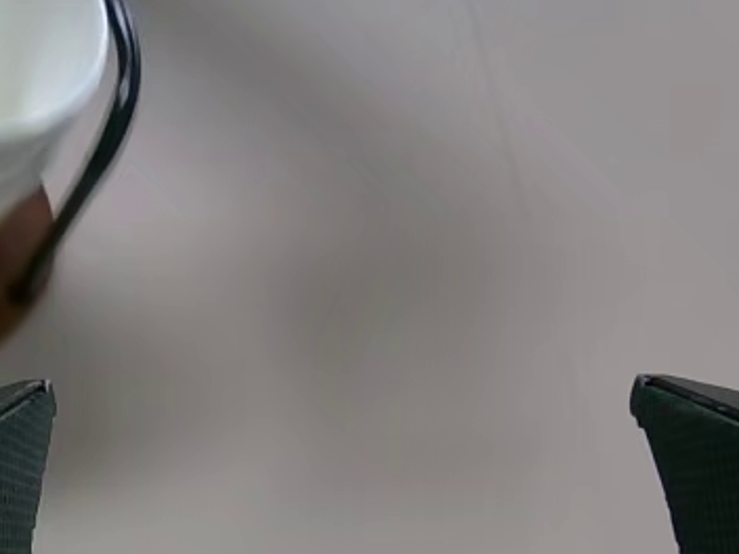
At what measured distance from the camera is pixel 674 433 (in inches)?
3.87

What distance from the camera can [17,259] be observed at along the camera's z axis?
29.5cm

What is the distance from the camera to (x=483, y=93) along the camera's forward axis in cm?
49.6

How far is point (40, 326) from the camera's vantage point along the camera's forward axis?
294 millimetres

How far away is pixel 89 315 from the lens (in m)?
0.307

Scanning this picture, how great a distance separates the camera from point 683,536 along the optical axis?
96 millimetres

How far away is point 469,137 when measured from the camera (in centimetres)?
47.6

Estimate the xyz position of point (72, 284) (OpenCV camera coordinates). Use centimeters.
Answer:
(-11.3, 0.3, 30.7)

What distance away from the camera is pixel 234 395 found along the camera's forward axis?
1.094 feet

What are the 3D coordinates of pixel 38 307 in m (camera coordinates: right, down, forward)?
(-0.123, 0.011, 0.296)

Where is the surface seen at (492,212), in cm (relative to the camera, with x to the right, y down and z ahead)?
(6.5, -3.4, 46.5)

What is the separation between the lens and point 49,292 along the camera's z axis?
30.0 centimetres
